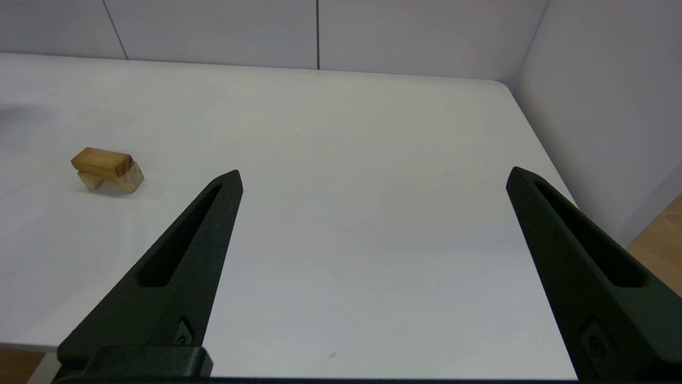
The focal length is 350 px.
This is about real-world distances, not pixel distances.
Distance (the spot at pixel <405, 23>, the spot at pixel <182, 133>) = 16.8 inches
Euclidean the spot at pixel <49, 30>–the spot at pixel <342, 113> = 23.4 inches
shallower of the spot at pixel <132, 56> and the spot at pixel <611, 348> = The spot at pixel <611, 348>
